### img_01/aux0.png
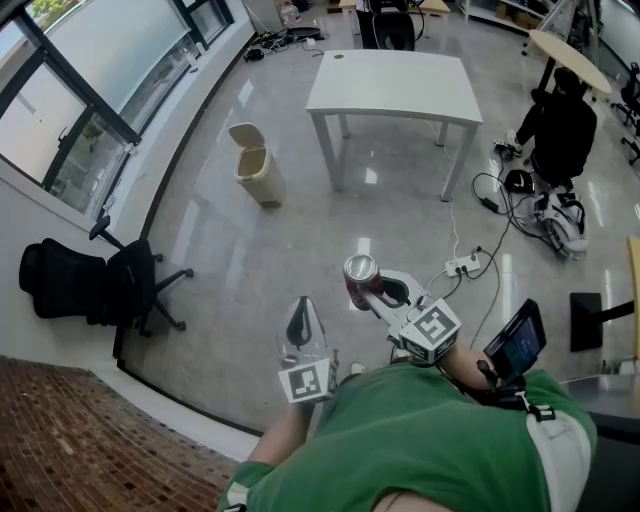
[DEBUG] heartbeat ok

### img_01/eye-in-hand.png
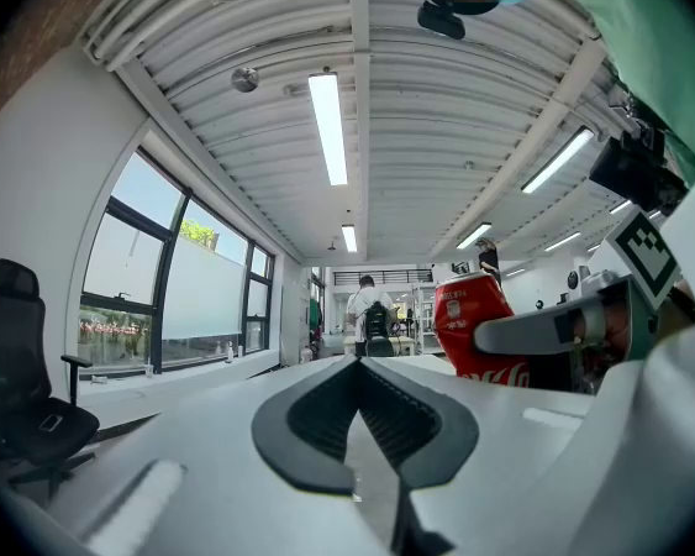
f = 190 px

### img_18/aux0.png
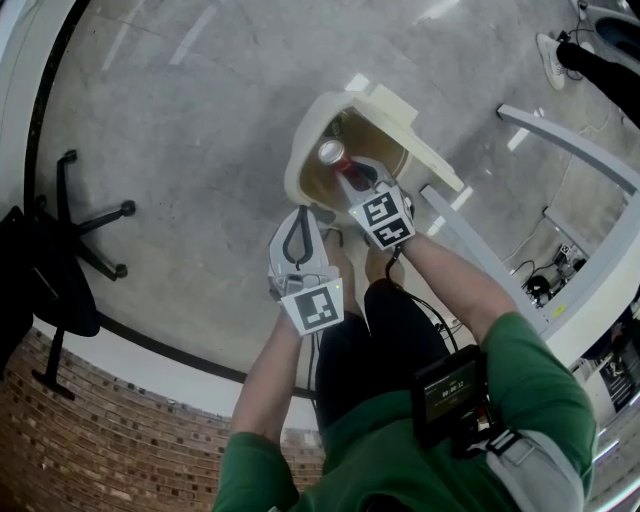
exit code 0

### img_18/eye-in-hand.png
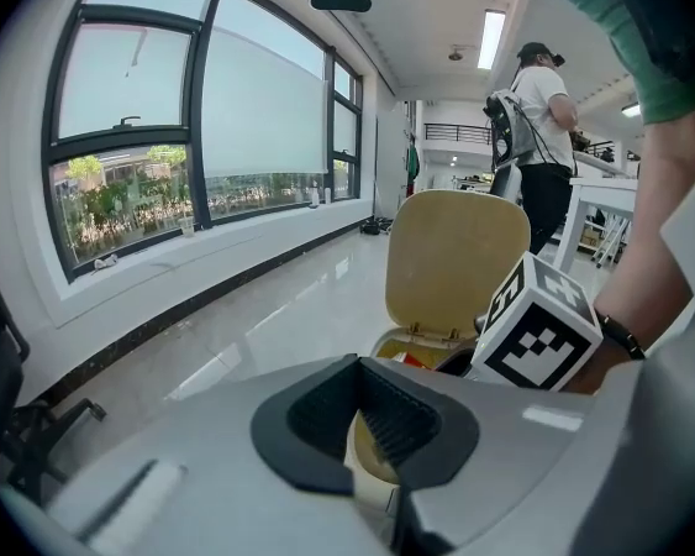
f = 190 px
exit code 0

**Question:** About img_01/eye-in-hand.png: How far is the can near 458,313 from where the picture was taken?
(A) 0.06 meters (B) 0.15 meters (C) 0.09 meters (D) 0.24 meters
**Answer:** B

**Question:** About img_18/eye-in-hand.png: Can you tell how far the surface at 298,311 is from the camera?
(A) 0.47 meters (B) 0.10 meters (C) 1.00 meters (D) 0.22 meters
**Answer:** C

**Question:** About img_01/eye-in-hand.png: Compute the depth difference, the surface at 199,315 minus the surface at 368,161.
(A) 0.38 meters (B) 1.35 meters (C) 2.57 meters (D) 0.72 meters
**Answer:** A

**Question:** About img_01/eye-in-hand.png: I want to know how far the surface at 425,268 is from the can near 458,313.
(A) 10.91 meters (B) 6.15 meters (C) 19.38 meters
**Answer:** B

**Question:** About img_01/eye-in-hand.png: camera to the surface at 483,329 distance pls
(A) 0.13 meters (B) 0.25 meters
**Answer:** A

